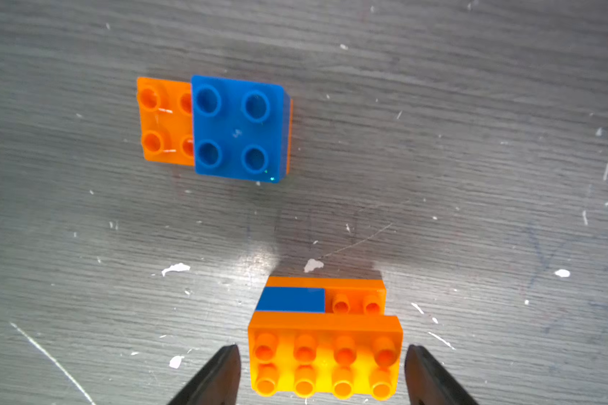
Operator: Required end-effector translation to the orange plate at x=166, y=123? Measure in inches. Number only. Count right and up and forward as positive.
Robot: (-2.8, 3.0, 1.8)
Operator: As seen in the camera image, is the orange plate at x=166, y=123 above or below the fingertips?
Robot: above
